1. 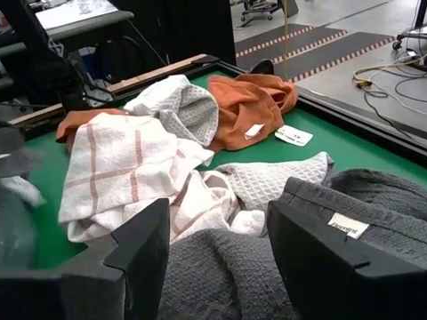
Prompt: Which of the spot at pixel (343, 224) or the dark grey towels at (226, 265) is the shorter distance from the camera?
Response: dark grey towels at (226, 265)

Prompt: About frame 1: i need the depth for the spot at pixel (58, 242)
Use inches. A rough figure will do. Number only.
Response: 14

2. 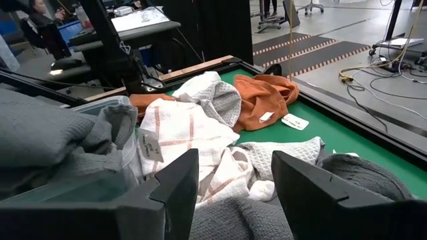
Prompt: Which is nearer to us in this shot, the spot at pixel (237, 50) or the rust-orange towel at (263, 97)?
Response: rust-orange towel at (263, 97)

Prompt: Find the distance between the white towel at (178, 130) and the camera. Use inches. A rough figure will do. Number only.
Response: 13

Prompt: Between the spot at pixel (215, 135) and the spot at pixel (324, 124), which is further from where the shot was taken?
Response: spot at pixel (324, 124)

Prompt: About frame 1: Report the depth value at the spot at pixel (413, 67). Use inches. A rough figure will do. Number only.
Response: 99

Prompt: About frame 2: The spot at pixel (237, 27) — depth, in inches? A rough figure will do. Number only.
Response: 81

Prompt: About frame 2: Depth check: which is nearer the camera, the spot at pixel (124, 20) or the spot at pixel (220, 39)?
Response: spot at pixel (124, 20)

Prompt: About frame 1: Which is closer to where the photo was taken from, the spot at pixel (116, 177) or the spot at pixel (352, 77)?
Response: spot at pixel (116, 177)

